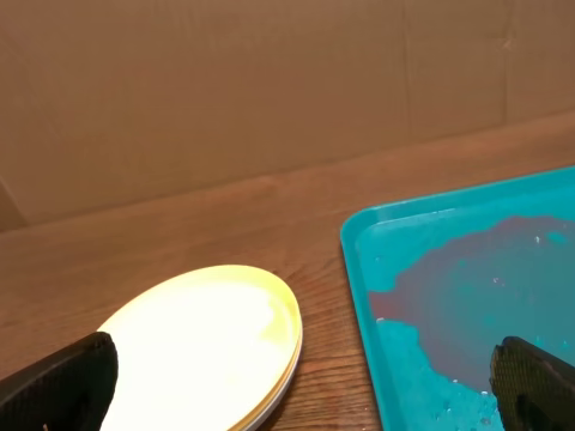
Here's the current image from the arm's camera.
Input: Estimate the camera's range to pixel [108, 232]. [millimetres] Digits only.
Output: 570
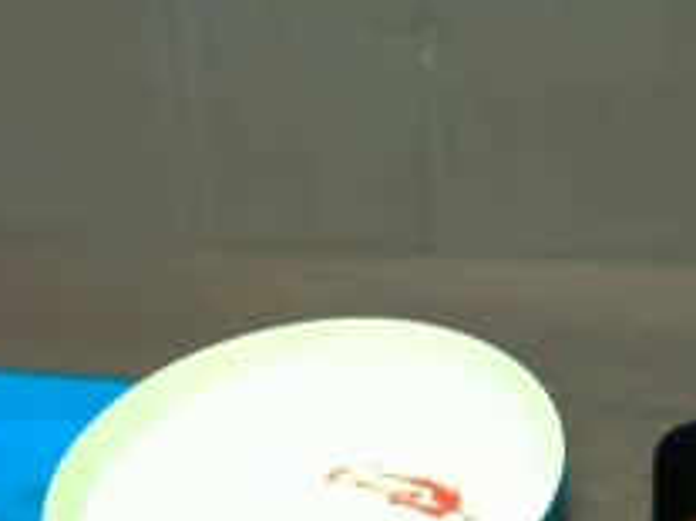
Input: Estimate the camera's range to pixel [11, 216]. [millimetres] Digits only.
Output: 752
